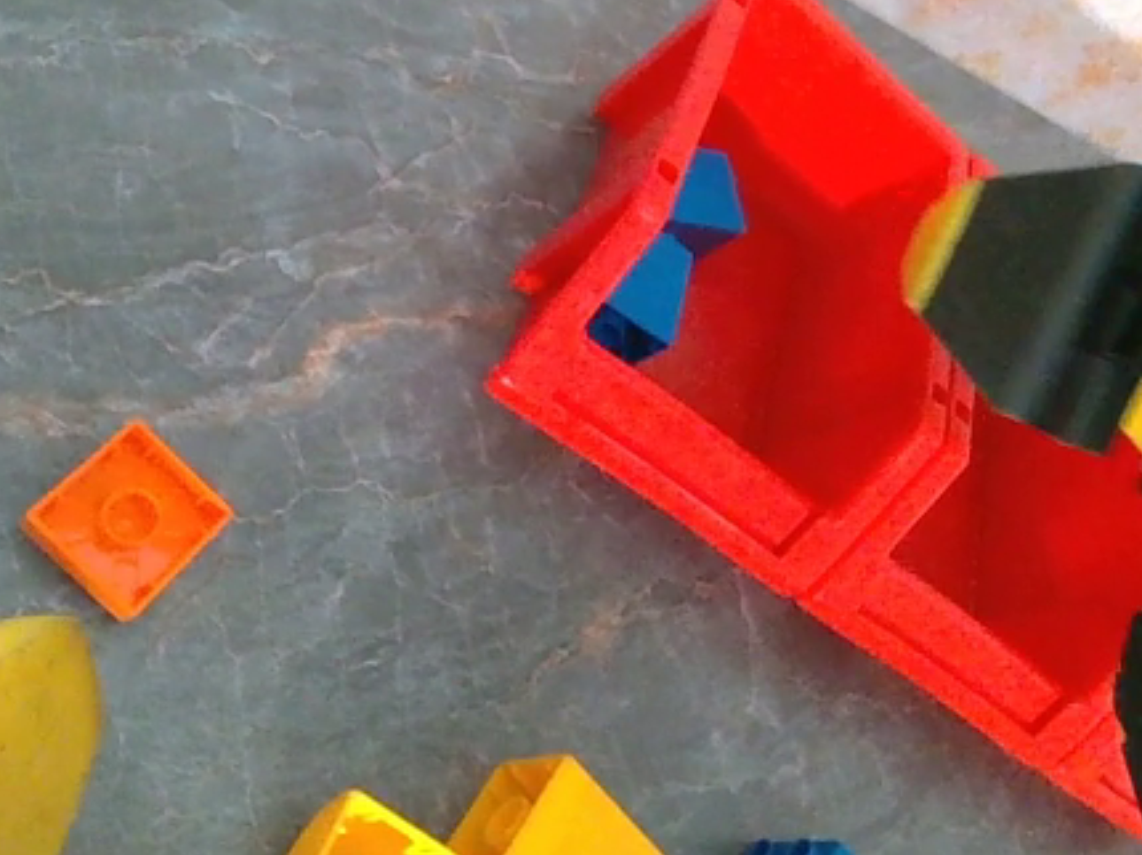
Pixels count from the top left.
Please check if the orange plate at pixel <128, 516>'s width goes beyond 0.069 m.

No.

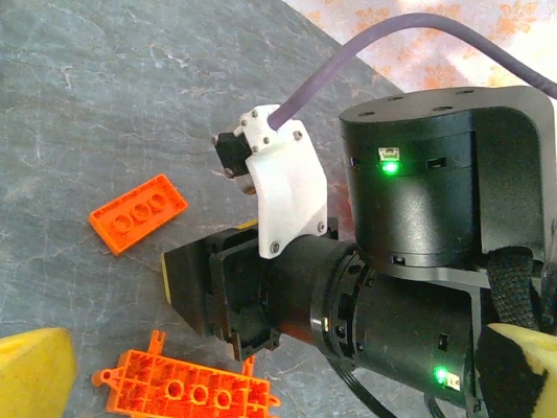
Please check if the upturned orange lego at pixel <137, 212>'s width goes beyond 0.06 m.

No.

